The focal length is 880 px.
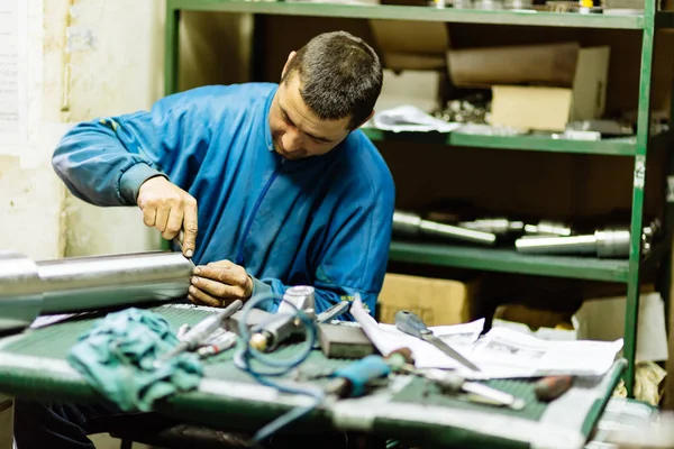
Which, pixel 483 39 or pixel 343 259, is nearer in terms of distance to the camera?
pixel 343 259

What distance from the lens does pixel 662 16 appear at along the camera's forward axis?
2451 mm

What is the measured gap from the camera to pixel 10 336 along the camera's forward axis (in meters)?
1.40

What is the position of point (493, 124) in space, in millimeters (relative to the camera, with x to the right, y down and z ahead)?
(478, -307, 2691)

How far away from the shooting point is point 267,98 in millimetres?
2062

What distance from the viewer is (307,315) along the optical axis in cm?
139

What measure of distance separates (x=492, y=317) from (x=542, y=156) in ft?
1.95

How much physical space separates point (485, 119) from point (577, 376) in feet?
5.02

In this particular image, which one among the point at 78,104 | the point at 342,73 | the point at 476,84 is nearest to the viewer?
the point at 342,73

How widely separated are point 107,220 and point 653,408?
1.58 m

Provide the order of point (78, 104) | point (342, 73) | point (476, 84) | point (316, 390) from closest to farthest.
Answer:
1. point (316, 390)
2. point (342, 73)
3. point (78, 104)
4. point (476, 84)

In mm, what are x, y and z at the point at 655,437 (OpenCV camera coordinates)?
(371, 248, 1026)

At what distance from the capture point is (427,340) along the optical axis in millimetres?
1458

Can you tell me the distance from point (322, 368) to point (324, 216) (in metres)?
0.77

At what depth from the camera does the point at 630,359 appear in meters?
2.47

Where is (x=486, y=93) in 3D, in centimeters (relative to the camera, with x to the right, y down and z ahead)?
(51, -45, 302)

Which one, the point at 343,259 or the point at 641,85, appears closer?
the point at 343,259

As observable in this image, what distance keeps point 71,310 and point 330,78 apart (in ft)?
2.30

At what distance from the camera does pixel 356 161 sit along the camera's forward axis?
6.78 ft

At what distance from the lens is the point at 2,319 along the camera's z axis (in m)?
1.38

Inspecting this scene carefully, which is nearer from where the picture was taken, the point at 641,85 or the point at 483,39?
the point at 641,85

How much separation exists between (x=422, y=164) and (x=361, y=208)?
4.22 ft

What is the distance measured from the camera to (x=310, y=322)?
4.44 ft
